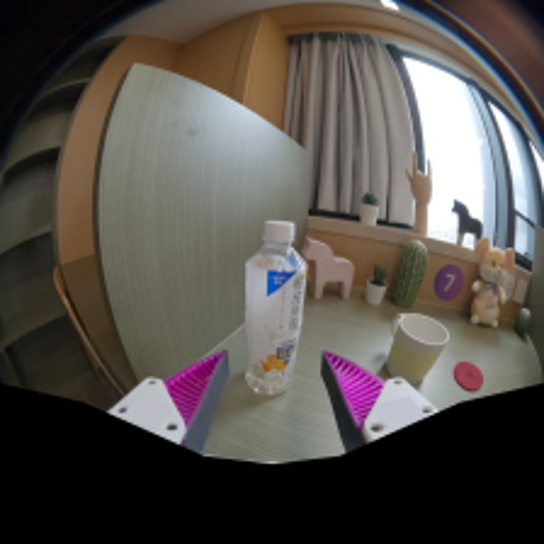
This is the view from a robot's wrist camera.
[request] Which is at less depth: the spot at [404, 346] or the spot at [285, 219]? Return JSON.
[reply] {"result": "spot at [404, 346]"}
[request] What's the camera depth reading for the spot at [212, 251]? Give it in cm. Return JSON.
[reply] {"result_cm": 29}
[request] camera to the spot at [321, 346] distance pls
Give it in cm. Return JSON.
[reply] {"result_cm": 36}
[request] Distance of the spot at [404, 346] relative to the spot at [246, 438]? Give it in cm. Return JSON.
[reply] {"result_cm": 24}
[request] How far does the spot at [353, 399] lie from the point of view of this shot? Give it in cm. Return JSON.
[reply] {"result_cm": 8}
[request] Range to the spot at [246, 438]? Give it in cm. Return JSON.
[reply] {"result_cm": 18}
